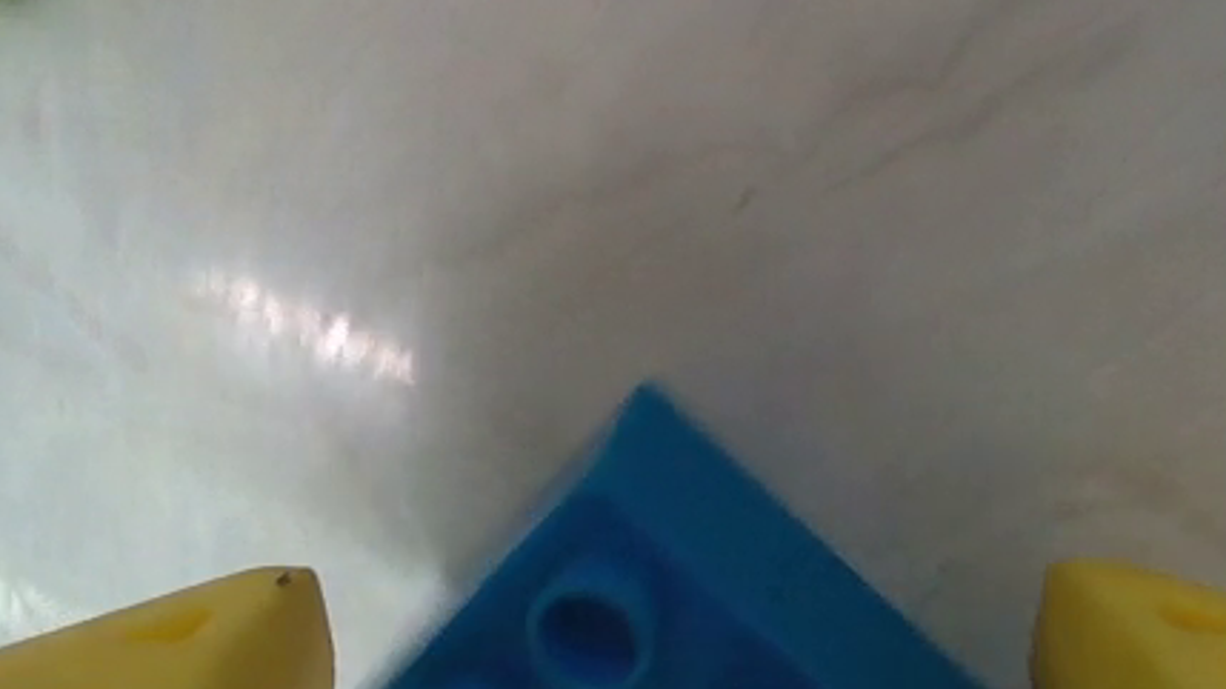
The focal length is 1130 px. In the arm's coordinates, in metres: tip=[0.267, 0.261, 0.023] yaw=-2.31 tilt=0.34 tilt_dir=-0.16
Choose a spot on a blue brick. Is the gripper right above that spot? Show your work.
Blue brick: pixel (718, 670)
Going straight down, the gripper lands at: (679, 624)
Error right in the picture ≈ 0.005 m
Error up in the picture ≈ 0.000 m
Picture right, in the arm's axes = (cos(yaw), sin(yaw)) = (cos(-2.31), sin(-2.31)) = (-0.674, -0.739)
Picture up, in the arm's axes = (-sin(yaw), cos(yaw)) = (0.739, -0.674)
Move = error right × picture right + error up × picture up = 0.005 × (-0.674, -0.739) + 0.000 × (0.739, -0.674) = (-0.003, -0.004) m
Target = tip + move = (0.267, 0.261) + (-0.003, -0.004) = (0.264, 0.257) m
Distance to move = √((-0.003)² + (-0.004)²) = 0.005 m
Lined up (within 0.02 m)? 0.005 < 0.02, so yes
